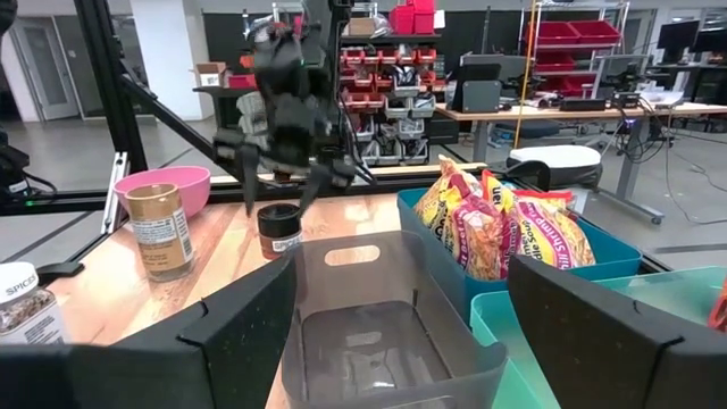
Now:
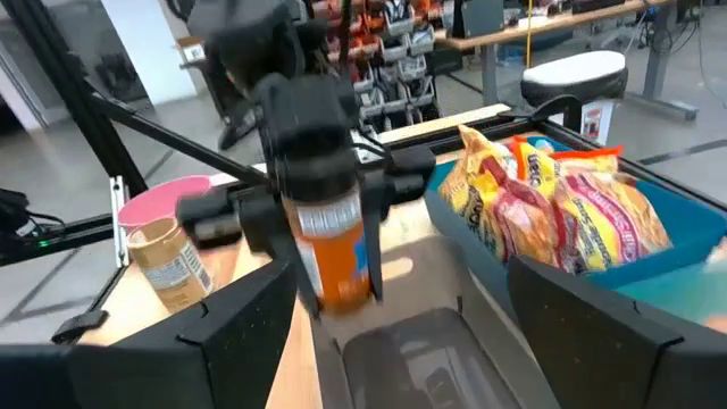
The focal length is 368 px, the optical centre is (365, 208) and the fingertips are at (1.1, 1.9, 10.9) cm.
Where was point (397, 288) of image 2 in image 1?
[362, 272]
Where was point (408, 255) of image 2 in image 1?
[377, 243]
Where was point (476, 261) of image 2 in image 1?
[435, 264]
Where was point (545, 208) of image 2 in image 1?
[496, 216]
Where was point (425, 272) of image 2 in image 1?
[389, 262]
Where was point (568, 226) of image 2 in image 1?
[512, 231]
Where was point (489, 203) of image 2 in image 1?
[452, 210]
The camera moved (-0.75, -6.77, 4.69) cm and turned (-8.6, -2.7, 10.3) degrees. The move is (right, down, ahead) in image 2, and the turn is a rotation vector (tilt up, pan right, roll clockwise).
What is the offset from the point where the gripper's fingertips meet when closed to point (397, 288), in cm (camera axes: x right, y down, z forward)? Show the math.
In image 1: (362, 272)
Lens distortion: small
Corrected for the turn = (362, 272) rotated by (8.6, 2.7, -10.3) degrees = (386, 214)
Shift in y = 214 - 288 = -74 px
Pixels from centre = 214 - 208 = 6 px
Depth = (focal length * move down - pixels from centre * move ahead) / shift = (368 * (-6.77) - 6 * 4.69) / (-74) = (-2491.36 - 28.14) / (-74) = -2519.5 / (-74) = 34.0 cm
Right of the camera = (x - centre x) * depth / focal length = (397 - 365) * 34.0 / 368 = 3.0 cm
Down from the camera = (y - centre y) * depth / focal length = (288 - 208) * 34.0 / 368 = 7.4 cm
Offset = (right, down, depth) - fingertips = (3.0, 7.4, 34.0) - (1.1, 1.9, 10.9) = (1.9, 5.5, 23.1) cm
Between the fingers? no
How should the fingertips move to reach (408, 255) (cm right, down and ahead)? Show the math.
In image 1: (377, 243)
Lens distortion: small
Corrected for the turn = (377, 243) rotated by (8.6, 2.7, -10.3) degrees = (395, 184)
Shift in y = 184 - 255 = -71 px
Pixels from centre = 184 - 208 = -24 px
Depth = (focal length * move down - pixels from centre * move ahead) / shift = (368 * (-6.77) - (-24) * 4.69) / (-71) = (-2491.36 - (-112.56)) / (-71) = -2378.8 / (-71) = 33.5 cm
Right of the camera = (x - centre x) * depth / focal length = (408 - 365) * 33.5 / 368 = 3.9 cm
Down from the camera = (y - centre y) * depth / focal length = (255 - 208) * 33.5 / 368 = 4.3 cm
Offset = (right, down, depth) - fingertips = (3.9, 4.3, 33.5) - (1.1, 1.9, 10.9) = (2.8, 2.4, 22.6) cm
Between the fingers? no
